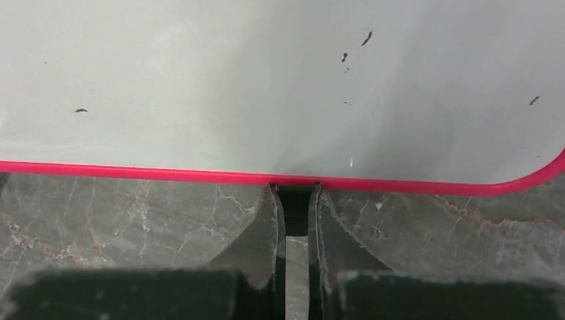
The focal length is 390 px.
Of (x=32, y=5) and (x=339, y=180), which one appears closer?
(x=32, y=5)

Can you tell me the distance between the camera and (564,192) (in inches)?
6.32

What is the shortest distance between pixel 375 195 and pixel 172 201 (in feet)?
0.30

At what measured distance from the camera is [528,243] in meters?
0.17

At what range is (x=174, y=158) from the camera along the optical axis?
0.470 feet

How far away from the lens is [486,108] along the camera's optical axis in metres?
0.12

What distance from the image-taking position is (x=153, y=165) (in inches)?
5.75

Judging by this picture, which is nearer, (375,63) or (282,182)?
(375,63)

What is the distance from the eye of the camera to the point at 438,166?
5.52 inches

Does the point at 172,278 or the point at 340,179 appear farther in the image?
the point at 340,179

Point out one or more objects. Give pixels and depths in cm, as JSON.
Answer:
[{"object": "board", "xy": [284, 52], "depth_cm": 11.4}]

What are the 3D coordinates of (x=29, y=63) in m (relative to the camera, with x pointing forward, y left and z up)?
(0.121, 0.076, 0.029)

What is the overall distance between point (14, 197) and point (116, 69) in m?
0.11

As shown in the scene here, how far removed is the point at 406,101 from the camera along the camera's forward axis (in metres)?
0.12

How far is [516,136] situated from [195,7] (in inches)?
4.41

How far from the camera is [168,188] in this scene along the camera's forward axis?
0.18m

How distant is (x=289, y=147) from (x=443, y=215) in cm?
8.0

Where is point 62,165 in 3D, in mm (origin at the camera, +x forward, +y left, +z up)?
(148, 81, -2)
